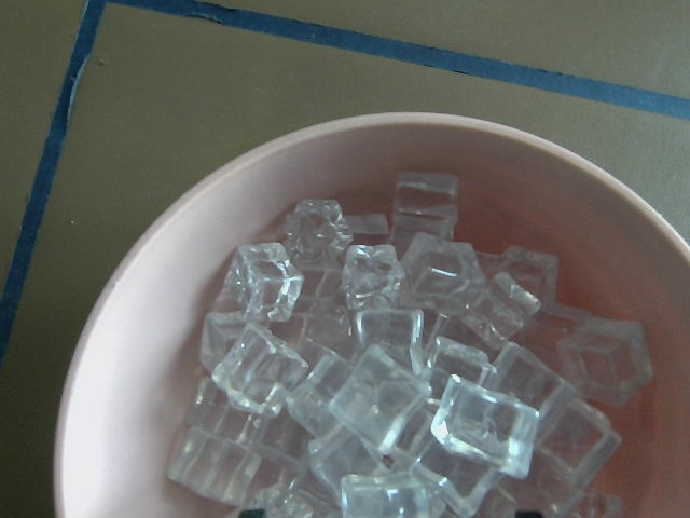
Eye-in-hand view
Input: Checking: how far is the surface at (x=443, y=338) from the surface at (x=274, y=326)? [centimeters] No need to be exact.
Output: around 6 centimeters
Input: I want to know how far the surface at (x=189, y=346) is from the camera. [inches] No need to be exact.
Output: around 8 inches
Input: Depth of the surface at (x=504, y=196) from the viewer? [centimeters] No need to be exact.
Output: around 18 centimeters
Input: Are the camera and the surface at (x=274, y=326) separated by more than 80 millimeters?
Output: yes
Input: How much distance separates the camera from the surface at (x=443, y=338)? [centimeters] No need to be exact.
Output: around 18 centimeters
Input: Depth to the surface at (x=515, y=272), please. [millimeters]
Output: around 189 millimeters
